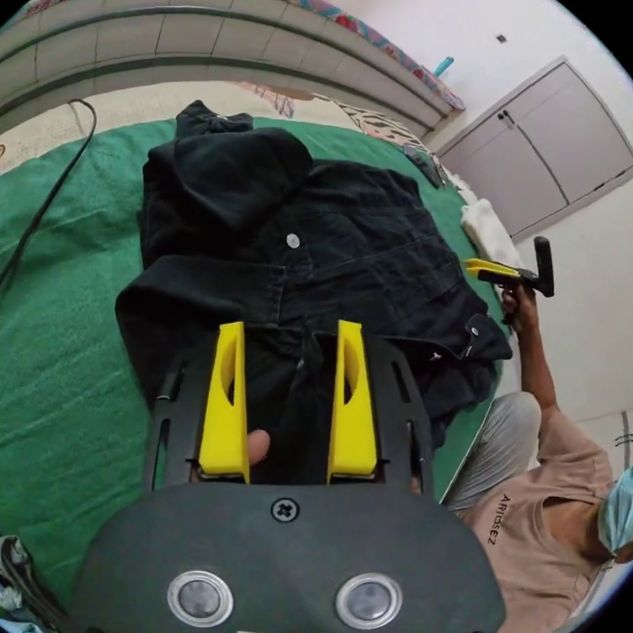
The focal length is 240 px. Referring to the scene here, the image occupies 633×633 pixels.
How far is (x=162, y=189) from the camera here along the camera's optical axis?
18.5 cm

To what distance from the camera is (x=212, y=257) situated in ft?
0.72

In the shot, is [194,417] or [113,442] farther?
[113,442]

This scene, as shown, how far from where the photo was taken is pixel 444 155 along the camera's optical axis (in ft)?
6.49

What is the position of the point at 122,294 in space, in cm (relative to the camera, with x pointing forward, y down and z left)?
(15.1, -2.0, 15.5)

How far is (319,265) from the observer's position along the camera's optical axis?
0.31 m

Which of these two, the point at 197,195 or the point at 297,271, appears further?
the point at 297,271

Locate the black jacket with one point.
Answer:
(323, 237)

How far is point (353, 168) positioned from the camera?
411mm

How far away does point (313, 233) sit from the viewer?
1.070ft

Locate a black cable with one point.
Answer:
(29,229)

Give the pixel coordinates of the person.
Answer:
(542, 506)

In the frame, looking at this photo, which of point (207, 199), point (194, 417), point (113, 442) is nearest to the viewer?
point (194, 417)

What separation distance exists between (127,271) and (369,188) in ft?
1.43

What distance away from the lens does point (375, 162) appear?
1.681ft

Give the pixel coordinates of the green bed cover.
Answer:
(54, 355)

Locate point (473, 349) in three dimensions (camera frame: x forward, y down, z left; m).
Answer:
(0.390, 0.058, -0.295)

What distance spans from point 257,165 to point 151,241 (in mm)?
145

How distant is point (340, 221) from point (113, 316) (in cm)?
33.4

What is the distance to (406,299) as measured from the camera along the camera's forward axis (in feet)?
1.24

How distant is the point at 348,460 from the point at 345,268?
0.29 m
